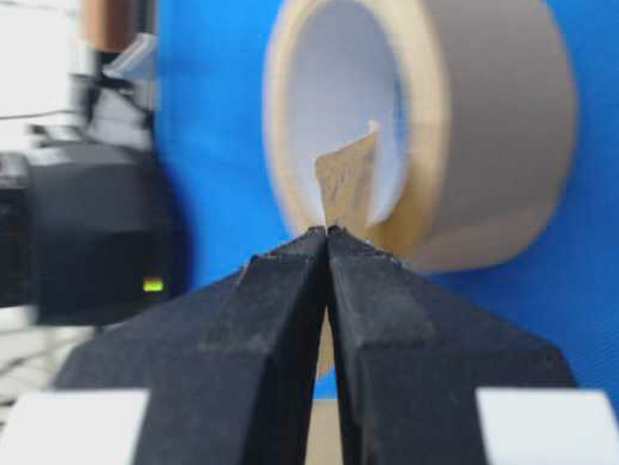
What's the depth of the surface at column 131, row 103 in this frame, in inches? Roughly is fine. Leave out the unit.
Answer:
22
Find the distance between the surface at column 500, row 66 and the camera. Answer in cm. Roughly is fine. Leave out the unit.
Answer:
21
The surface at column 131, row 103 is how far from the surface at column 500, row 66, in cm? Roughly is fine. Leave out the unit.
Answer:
40
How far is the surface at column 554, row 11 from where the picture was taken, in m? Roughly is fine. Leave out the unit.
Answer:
0.22
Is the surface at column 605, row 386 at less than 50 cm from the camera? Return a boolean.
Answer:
True
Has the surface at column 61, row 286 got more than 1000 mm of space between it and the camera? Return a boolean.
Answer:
False
